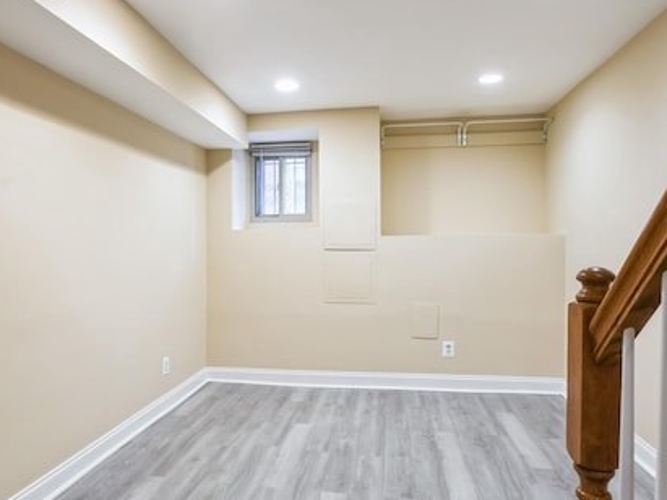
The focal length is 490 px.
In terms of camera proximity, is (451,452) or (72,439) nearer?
(72,439)

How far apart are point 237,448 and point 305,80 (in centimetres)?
259

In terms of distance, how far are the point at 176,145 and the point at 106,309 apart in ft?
5.23

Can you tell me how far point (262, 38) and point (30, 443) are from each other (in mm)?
2493

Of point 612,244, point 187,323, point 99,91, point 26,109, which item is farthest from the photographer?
point 187,323

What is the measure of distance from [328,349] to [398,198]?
5.40 ft

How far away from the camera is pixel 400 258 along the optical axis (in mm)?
4418

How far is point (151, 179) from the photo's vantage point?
3434 millimetres

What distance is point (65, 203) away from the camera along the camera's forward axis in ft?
8.14

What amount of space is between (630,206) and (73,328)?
3.32 meters

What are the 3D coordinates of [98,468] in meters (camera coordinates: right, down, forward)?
(-1.34, 1.24, 2.63)

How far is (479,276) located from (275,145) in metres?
2.28

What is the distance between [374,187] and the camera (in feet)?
14.4

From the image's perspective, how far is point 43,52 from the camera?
2.19m

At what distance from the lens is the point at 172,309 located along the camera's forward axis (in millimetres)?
3771

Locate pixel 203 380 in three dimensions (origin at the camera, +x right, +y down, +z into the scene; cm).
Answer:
(-121, 121, 438)

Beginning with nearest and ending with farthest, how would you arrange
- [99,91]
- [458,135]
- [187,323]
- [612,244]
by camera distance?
1. [99,91]
2. [612,244]
3. [187,323]
4. [458,135]

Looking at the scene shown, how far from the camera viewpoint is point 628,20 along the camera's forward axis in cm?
284

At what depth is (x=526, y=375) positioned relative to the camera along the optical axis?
4.32m

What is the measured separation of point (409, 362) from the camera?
440 cm

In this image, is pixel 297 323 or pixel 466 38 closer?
pixel 466 38

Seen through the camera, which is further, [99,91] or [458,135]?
[458,135]

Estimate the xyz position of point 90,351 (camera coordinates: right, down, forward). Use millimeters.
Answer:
(-1392, 580, 2654)
